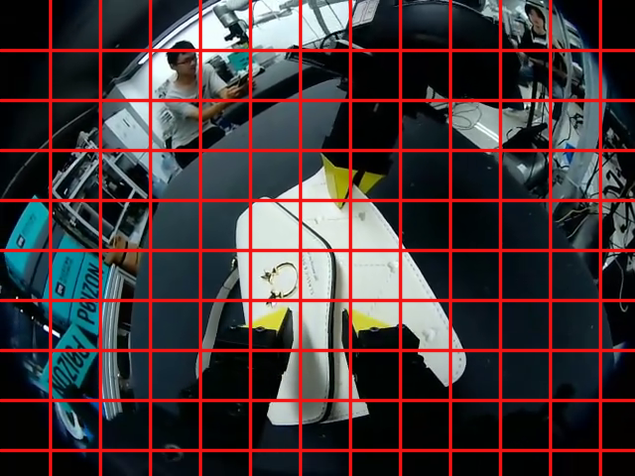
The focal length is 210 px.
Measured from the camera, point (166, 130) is 3423 mm away.
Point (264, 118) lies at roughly 505 mm from the camera.
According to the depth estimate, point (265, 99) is 815 mm from the camera.
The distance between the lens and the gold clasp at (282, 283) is 143 mm.
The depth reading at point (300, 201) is 193 mm.
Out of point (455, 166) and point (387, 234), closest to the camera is point (387, 234).
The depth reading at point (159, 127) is 3288 mm.
